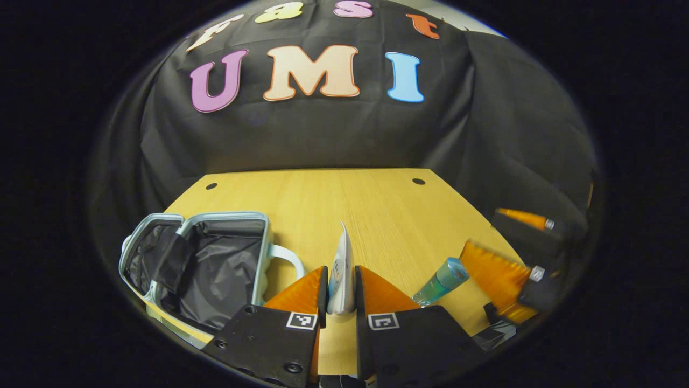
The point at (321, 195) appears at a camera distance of 0.52 m.
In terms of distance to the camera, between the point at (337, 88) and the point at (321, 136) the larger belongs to the point at (321, 136).
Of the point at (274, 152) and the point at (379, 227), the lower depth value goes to the point at (379, 227).
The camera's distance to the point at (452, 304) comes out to 0.21 m.
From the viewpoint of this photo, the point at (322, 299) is 0.09 m away.
